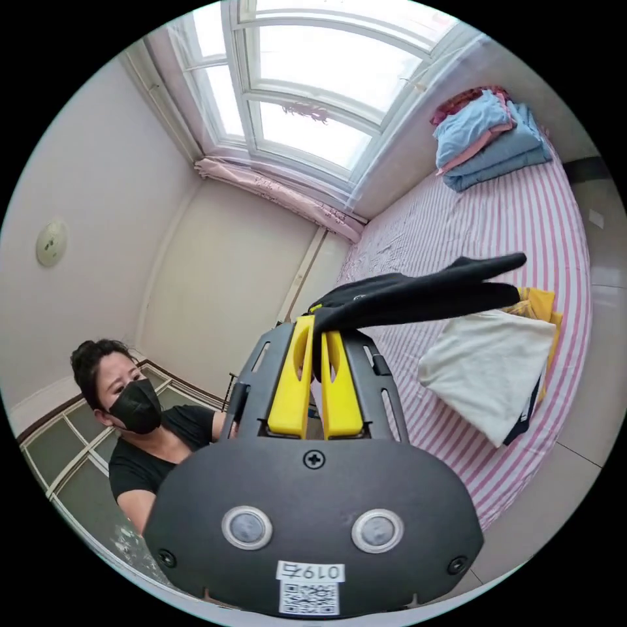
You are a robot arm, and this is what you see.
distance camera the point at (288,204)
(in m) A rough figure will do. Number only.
2.2
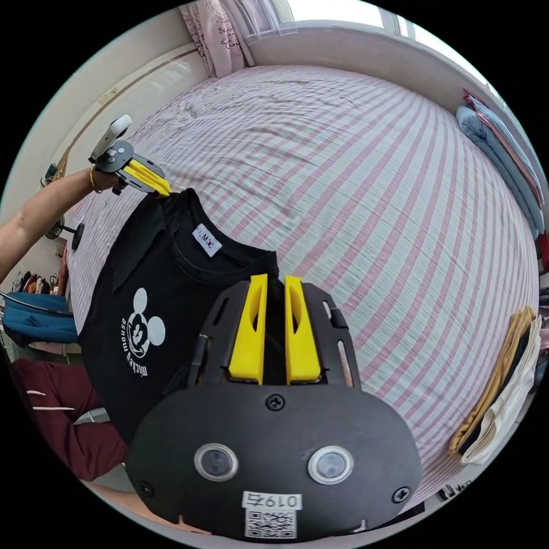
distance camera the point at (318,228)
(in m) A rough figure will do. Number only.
0.2
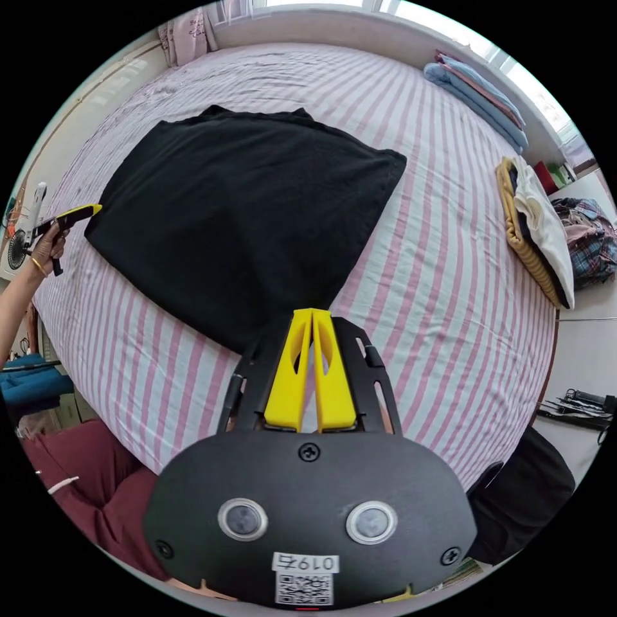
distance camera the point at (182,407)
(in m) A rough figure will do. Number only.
0.2
